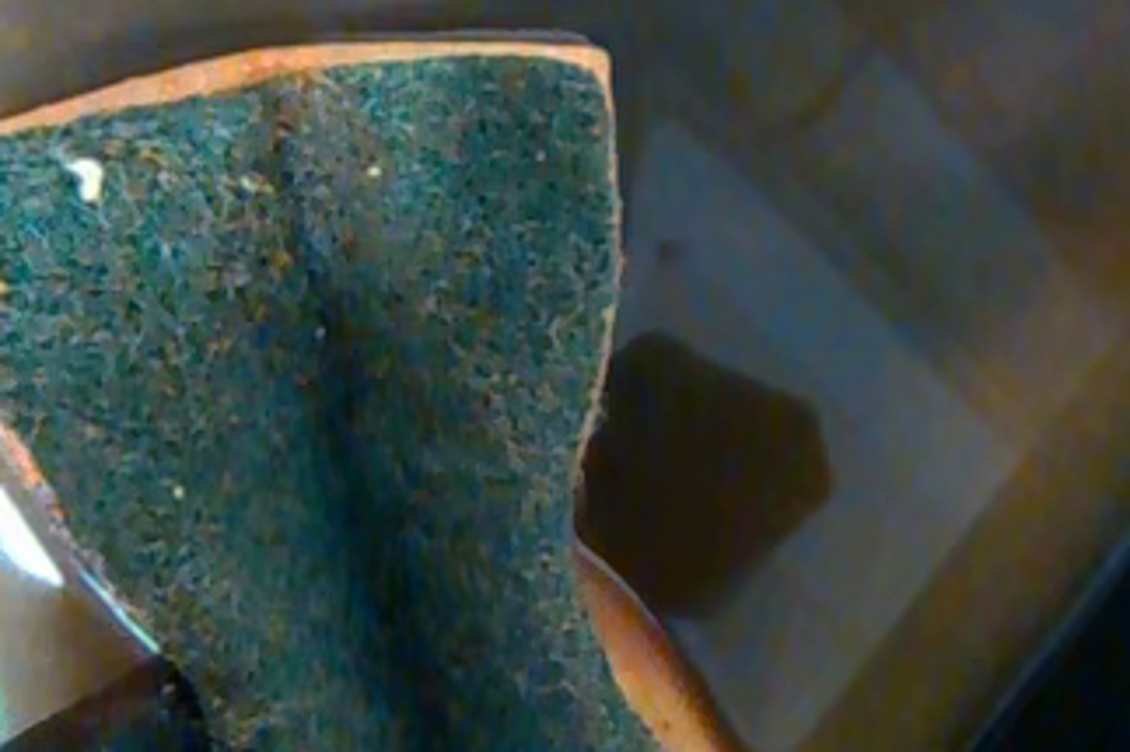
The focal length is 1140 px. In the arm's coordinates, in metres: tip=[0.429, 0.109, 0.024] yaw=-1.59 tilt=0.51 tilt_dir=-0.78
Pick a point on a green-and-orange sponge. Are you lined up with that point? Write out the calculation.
Green-and-orange sponge: at (299, 382)
Where the gripper would land: (621, 569)
Offset right in the picture ≈ -0.032 m
Offset up in the picture ≈ 0.027 m
Picture right, in the arm's axes = (cos(yaw), sin(yaw)) = (cos(-1.59), sin(-1.59)) = (-0.019, -1.000)
Picture up, in the arm's axes = (-sin(yaw), cos(yaw)) = (1.000, -0.019)
Move = offset right × picture right + offset up × picture up = -0.032 × (-0.019, -1.000) + 0.027 × (1.000, -0.019) = (0.028, 0.031) m
Target = tip + move = (0.429, 0.109) + (0.028, 0.031) = (0.457, 0.140) m
Distance to move = √(0.028² + 0.031²) = 0.042 m
Lined up (within 0.02 m)? 0.042 ≥ 0.02, so no
